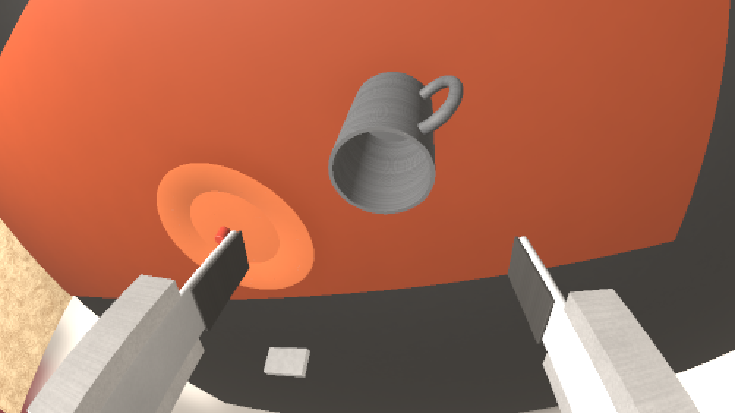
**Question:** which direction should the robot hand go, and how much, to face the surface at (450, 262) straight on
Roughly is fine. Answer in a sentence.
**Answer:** The end effector points straight at the surface at (450, 262) after shifting 0.07 m right and 0.19 m down.

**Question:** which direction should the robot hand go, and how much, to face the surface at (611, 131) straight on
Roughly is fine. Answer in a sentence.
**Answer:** The end effector points straight at the surface at (611, 131) after shifting 0.23 m right and 0.02 m up.

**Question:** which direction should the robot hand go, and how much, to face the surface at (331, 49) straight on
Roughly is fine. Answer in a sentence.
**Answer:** The end effector points straight at the surface at (331, 49) after shifting 0.05 m left and 0.08 m up.

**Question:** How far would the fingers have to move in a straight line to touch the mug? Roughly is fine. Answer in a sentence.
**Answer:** The straight-line distance between the gripper tips and the mug is 0.19 m.

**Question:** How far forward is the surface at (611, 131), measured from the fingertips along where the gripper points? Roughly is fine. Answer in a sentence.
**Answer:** Only counting the approach direction, the surface at (611, 131) is forward of the fingertip plane by 0.20 m.

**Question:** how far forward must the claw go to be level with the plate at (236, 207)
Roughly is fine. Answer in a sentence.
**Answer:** The along-axis distance from the fingertips to the plate works out to 0.26 m.

